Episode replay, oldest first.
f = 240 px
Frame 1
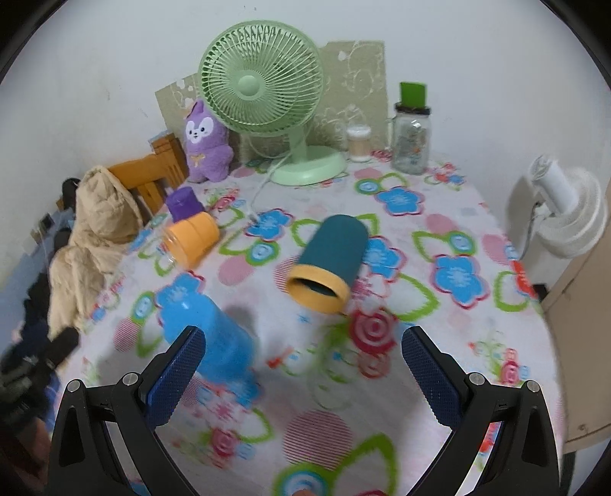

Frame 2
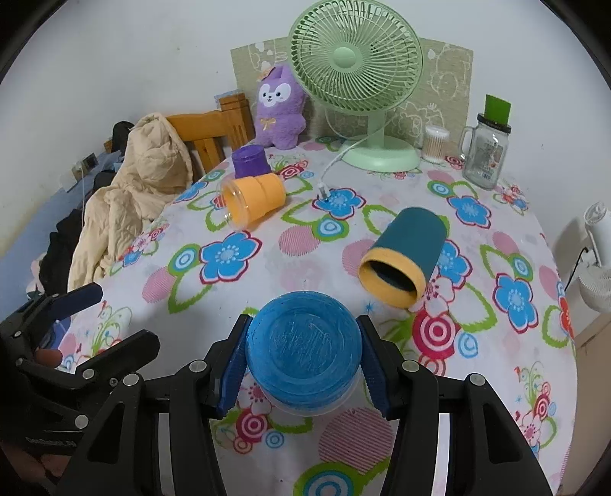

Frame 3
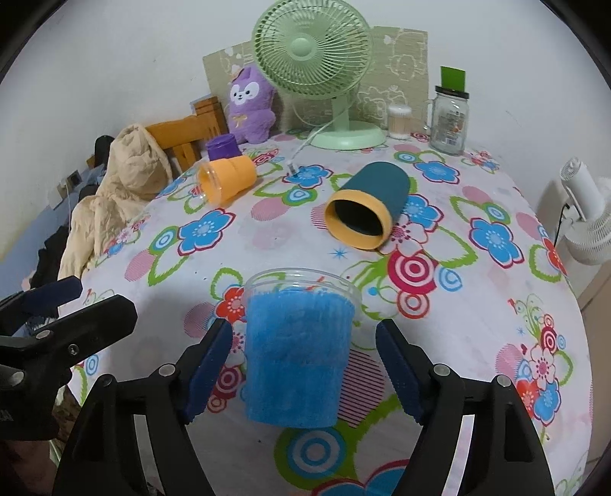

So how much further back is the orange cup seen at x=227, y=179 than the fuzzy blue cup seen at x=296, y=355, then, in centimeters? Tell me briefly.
About 18.9 cm further away.
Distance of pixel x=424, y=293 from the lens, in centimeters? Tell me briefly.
18.2 cm, roughly.
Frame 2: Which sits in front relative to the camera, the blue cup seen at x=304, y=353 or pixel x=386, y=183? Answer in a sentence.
The blue cup seen at x=304, y=353 sits closer.
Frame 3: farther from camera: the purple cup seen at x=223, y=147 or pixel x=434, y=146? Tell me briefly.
pixel x=434, y=146
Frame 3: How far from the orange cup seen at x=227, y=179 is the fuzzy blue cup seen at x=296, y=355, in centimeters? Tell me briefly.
Estimated: 26.5 cm.
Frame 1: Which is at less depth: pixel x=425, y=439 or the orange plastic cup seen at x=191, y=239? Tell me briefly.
Pixel x=425, y=439, it seems.
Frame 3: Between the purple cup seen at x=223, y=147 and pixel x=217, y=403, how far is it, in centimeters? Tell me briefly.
Best guess: 34.9 cm.
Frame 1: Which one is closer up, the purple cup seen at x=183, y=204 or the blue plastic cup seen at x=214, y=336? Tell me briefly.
The blue plastic cup.
